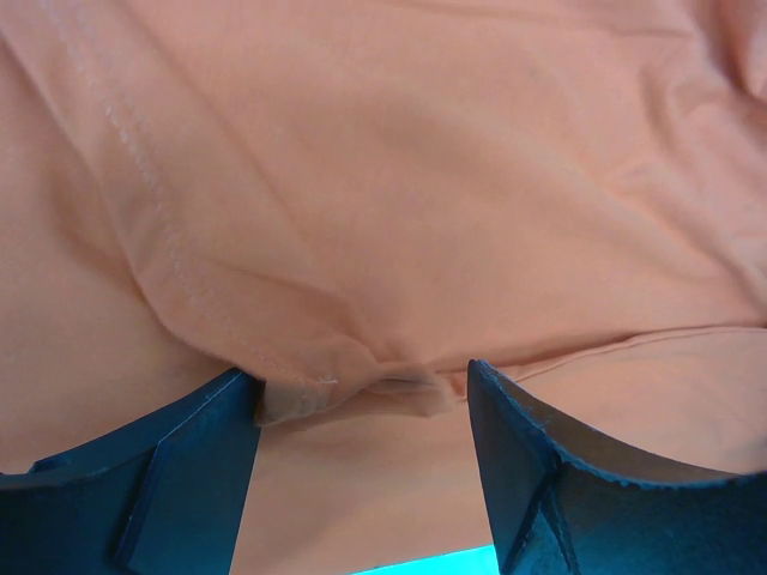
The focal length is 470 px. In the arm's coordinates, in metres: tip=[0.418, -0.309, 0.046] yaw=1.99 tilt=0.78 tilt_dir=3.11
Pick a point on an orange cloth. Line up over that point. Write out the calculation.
Orange cloth: at (339, 198)
Where the gripper would land: (341, 348)
Gap right in the picture: about 0.002 m
Gap up in the picture: about 0.054 m
Picture right, in the arm's axes = (cos(yaw), sin(yaw)) = (cos(1.99), sin(1.99)) = (-0.407, 0.913)
Picture up, in the arm's axes = (-sin(yaw), cos(yaw)) = (-0.913, -0.407)
Move = gap right * picture right + gap up * picture up = 0.002 * (-0.407, 0.913) + 0.054 * (-0.913, -0.407) = (-0.050, -0.020) m
Target = tip + move = (0.418, -0.309) + (-0.050, -0.020) = (0.368, -0.329) m
Length of the move = sqrt((-0.050)^2 + (-0.020)^2) = 0.054 m
Lined up already (within 0.02 m)? 0.054 >= 0.02, so no
